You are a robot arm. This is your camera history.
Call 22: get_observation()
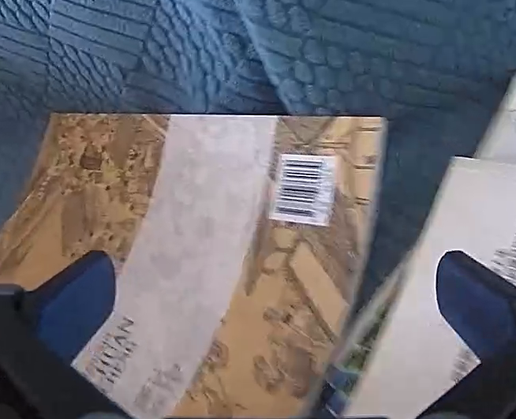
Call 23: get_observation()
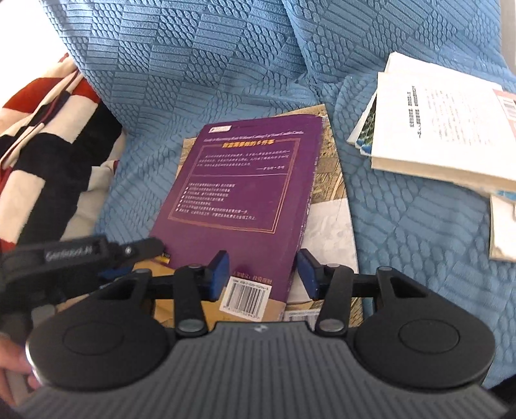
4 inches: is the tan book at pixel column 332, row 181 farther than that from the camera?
yes
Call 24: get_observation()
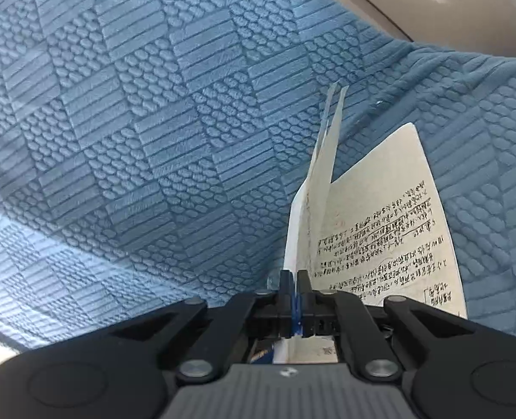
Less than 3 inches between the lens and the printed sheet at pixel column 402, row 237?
no
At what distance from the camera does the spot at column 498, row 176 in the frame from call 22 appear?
9.9 inches
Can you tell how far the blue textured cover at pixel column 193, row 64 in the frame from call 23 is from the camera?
12.4 inches
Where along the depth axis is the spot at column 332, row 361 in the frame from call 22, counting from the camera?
9.8 inches
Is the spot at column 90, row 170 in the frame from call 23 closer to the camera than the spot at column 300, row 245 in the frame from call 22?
no
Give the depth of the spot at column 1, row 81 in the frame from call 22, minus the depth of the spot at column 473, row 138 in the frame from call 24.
8.9 inches
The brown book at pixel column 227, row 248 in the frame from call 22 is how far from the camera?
11.9 inches
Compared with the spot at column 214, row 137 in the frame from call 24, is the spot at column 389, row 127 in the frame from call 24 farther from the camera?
no
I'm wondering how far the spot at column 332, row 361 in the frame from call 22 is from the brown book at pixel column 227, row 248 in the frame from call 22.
3.3 inches
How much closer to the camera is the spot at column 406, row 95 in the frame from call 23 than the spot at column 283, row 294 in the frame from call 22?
3.2 inches
